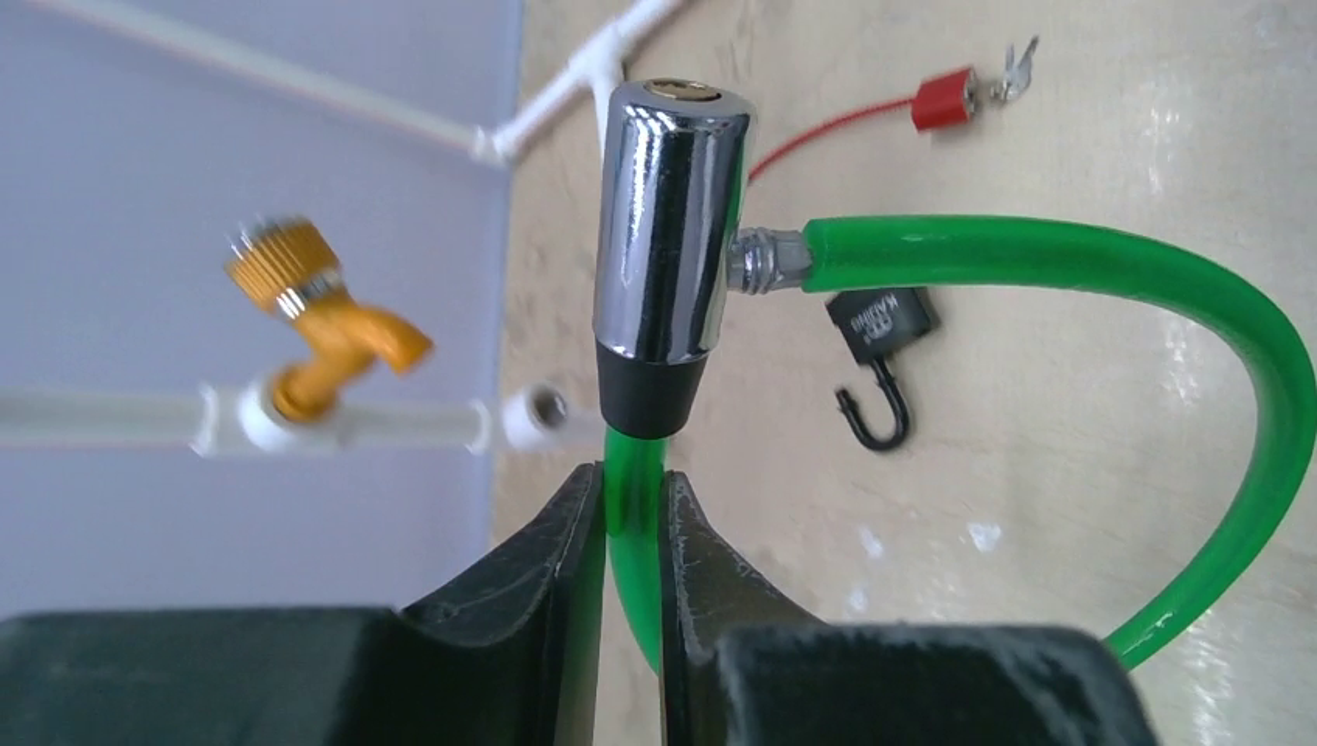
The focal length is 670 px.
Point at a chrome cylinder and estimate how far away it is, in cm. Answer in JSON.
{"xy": [679, 123], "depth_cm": 8.6}
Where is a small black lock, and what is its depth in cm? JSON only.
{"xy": [879, 317], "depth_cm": 39.9}
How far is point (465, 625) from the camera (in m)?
0.069
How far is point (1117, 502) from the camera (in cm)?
32.8
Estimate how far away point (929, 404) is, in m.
0.399
